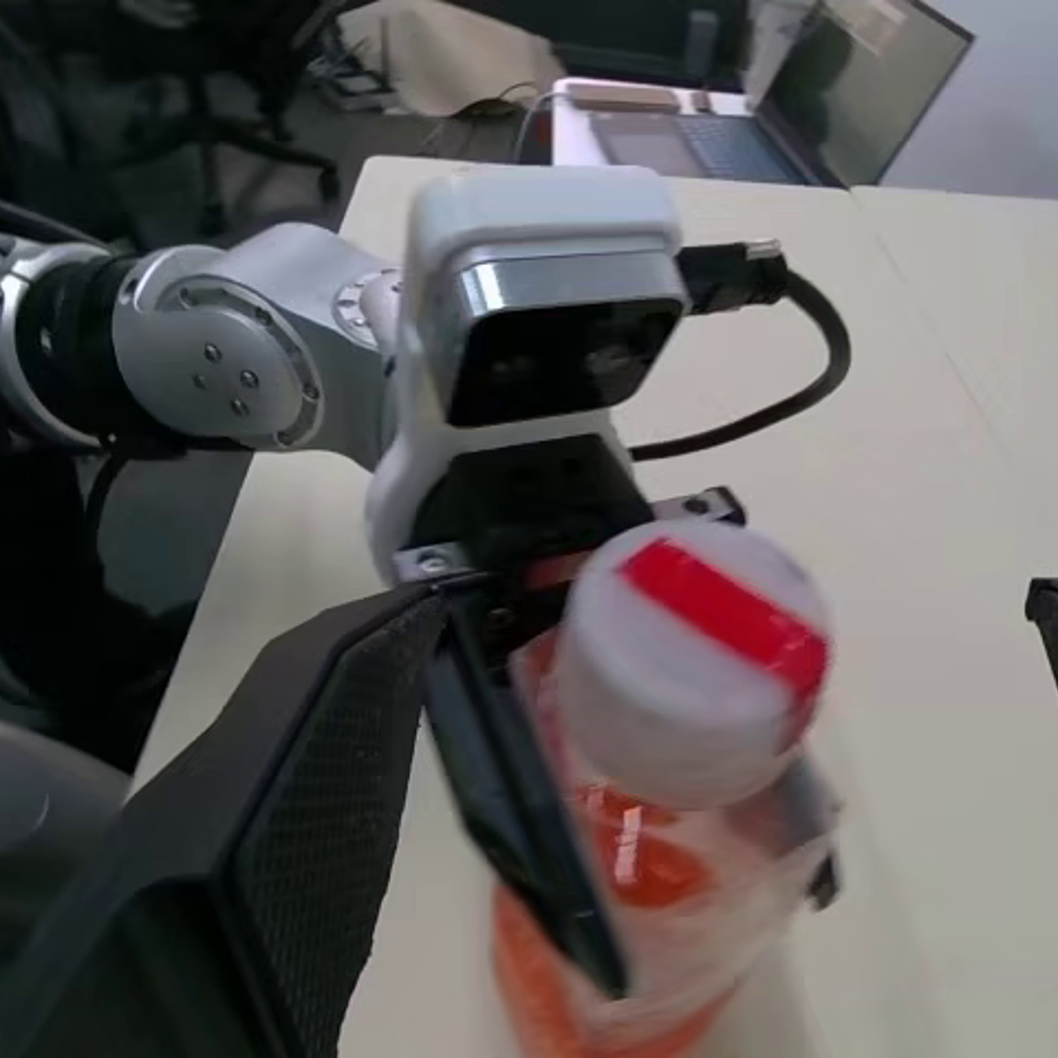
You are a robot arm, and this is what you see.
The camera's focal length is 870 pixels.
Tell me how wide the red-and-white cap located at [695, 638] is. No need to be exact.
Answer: 4 centimetres
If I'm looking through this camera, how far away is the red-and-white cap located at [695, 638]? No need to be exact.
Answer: 12 centimetres
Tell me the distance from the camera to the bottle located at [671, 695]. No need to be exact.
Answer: 11 centimetres
